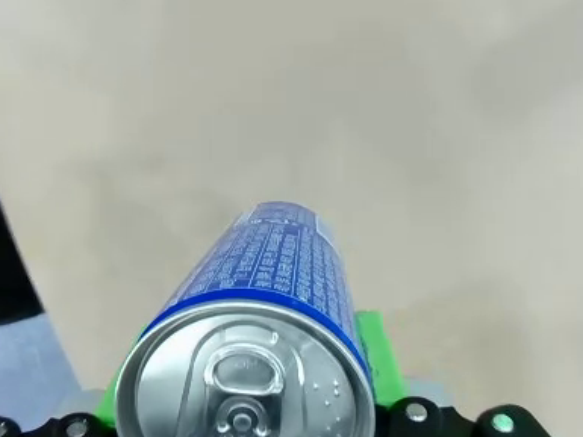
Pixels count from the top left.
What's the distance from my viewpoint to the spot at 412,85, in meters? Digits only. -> 0.396
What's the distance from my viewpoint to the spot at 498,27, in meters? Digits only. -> 0.378
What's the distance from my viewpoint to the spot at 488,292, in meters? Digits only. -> 0.411
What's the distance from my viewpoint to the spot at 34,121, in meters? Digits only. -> 0.451
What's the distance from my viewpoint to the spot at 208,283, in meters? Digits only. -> 0.116
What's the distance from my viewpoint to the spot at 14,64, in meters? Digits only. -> 0.445
